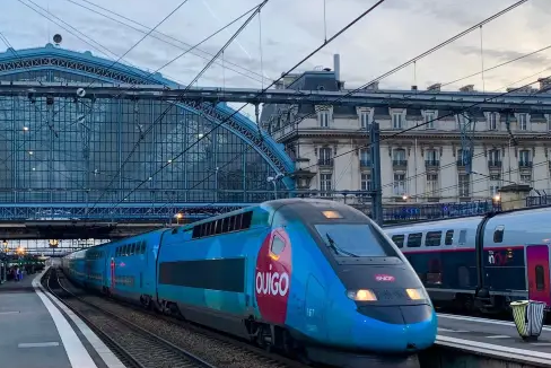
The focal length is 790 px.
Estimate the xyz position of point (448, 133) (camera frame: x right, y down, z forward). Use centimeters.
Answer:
(1659, -484, 7709)

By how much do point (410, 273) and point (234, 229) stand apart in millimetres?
6602

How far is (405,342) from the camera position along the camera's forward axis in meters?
14.3

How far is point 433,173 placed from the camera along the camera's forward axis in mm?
76269

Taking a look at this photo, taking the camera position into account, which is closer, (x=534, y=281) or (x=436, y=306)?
(x=534, y=281)

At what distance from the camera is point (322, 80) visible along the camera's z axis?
78299mm

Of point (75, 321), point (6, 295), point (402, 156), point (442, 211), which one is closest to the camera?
point (75, 321)

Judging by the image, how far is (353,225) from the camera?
54.3 ft

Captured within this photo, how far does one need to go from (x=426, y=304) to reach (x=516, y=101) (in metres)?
15.8

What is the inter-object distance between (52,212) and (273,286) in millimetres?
65154

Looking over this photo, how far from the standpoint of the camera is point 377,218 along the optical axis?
3647 cm

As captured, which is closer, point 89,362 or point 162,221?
point 89,362

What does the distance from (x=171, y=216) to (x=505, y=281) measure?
142 feet

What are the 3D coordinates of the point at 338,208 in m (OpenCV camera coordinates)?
(1.35, 0.52, 17.21)

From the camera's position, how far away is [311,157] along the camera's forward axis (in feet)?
248

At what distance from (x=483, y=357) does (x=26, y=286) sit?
6901cm

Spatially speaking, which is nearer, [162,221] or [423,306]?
[423,306]

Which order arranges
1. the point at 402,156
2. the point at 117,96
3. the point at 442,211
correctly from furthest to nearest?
the point at 402,156, the point at 442,211, the point at 117,96

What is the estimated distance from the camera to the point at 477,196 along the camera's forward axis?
78865mm

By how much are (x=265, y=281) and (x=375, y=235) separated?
2.84 m

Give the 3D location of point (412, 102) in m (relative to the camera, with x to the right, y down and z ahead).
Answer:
(4.51, -2.71, 26.40)

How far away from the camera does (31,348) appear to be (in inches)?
778

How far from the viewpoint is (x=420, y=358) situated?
17.3m
